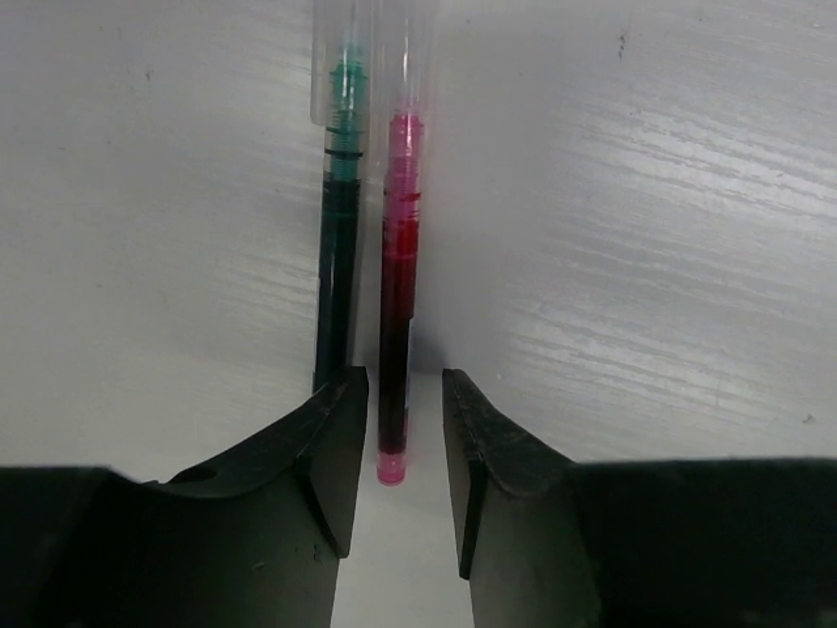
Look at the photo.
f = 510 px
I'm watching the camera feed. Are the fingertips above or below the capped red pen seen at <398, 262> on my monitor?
Below
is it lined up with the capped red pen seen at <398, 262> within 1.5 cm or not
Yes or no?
No
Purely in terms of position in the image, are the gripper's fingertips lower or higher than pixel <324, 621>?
Higher
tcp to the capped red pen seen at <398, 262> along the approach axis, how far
0.017 m
